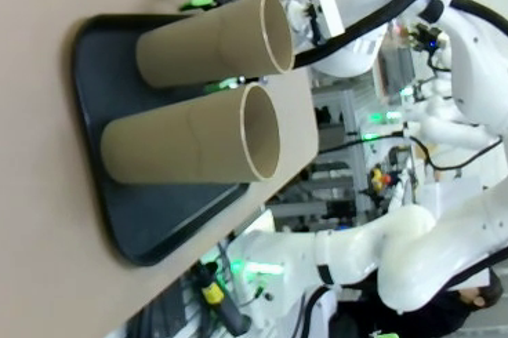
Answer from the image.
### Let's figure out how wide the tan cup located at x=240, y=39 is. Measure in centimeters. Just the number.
7.2

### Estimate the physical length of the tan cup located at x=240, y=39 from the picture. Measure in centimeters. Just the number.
17.0

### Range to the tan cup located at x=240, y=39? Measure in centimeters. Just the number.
47.8

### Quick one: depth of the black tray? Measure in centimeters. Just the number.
53.9

